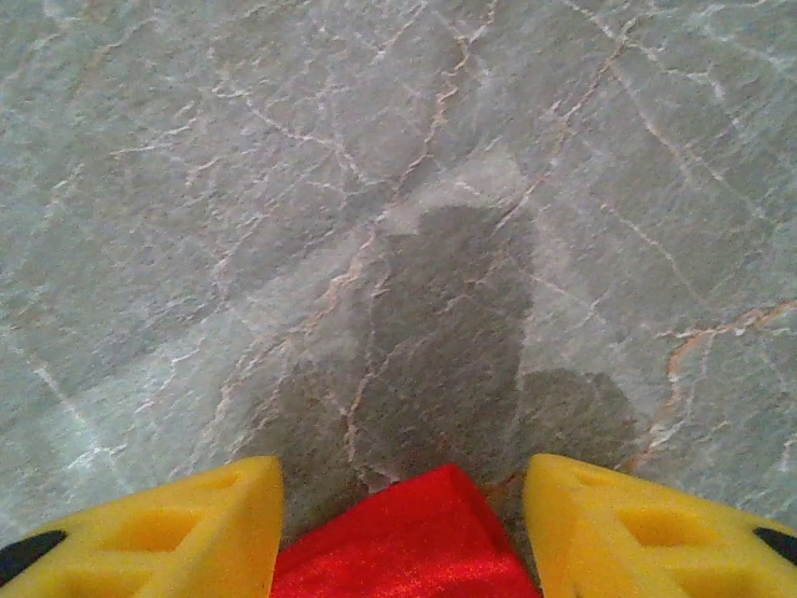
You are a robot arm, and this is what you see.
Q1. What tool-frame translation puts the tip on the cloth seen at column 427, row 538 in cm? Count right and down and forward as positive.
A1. [0.4, 0.7, -0.8]

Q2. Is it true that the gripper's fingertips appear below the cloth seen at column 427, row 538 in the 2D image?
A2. no

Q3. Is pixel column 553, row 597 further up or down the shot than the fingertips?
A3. down

